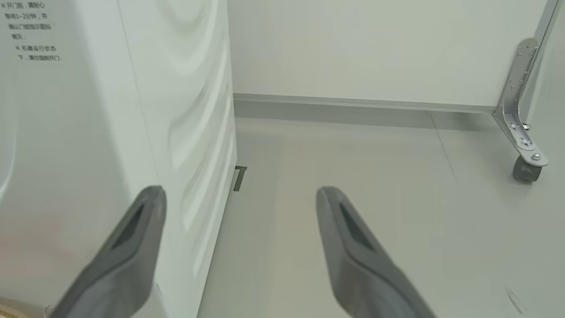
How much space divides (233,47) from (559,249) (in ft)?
2.43

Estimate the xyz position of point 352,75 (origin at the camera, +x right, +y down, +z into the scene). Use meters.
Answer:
(0.151, -0.190, 0.919)

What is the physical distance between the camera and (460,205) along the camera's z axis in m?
0.80

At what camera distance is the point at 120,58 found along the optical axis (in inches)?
11.10

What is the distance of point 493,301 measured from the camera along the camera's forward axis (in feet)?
2.02

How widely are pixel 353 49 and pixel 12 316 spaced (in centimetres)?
79.8

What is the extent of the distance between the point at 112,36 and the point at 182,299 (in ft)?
1.10

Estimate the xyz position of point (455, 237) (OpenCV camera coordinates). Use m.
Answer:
(0.305, 0.140, 0.725)

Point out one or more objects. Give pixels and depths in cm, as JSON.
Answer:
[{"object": "caster", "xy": [525, 170], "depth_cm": 83.9}]

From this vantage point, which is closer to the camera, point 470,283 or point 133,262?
point 133,262

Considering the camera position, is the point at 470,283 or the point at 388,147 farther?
the point at 388,147

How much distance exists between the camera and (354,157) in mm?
923

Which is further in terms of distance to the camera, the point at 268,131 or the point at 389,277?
the point at 268,131

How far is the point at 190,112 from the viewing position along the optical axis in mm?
486

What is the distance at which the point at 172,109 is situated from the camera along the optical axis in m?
0.41

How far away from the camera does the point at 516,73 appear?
907 mm

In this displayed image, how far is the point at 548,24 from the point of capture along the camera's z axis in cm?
85.1

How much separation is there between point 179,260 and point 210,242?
0.575ft
